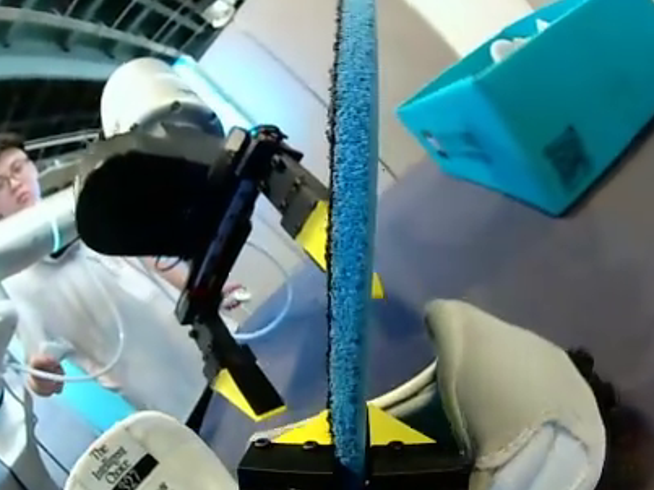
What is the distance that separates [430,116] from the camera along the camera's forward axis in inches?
15.04

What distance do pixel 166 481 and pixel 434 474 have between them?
12.4 cm

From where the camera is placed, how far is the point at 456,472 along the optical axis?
0.06m

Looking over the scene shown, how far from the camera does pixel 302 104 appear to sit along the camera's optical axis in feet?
5.78

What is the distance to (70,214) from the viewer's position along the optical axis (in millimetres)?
509

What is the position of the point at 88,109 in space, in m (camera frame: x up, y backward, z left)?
(2.271, -4.196, 3.836)

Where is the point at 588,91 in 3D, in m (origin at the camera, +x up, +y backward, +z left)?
(0.143, -0.210, -0.219)

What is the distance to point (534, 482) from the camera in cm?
6.1

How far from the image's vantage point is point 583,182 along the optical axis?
23.6cm

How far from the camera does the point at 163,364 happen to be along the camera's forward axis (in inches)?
29.96

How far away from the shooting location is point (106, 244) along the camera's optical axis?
0.531ft

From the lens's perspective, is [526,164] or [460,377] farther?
[526,164]

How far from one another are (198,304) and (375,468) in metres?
0.17

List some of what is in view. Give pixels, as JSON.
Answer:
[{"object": "insole", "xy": [356, 192]}]

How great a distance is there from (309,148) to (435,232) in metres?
1.54

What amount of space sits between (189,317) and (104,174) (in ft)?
0.34

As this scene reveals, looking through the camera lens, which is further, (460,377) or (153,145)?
(153,145)

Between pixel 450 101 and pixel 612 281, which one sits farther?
pixel 450 101
